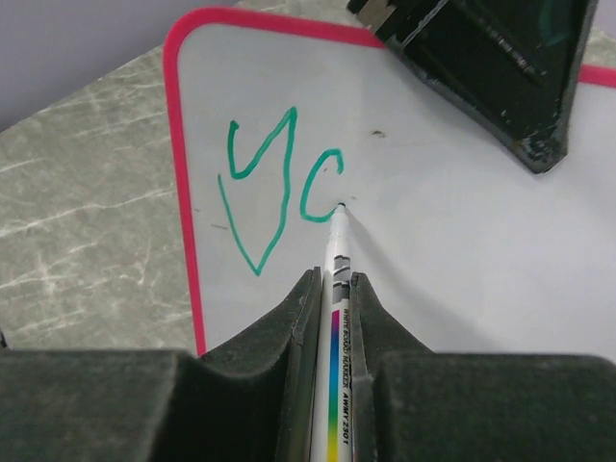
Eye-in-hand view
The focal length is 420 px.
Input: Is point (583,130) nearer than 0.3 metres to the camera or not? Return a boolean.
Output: True
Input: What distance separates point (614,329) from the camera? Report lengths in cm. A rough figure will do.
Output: 19 centimetres.
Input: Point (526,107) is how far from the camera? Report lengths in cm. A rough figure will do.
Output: 14 centimetres.
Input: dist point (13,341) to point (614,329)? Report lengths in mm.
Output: 459 millimetres.
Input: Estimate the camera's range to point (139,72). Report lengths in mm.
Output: 517 millimetres.
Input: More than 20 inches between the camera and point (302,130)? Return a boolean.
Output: False
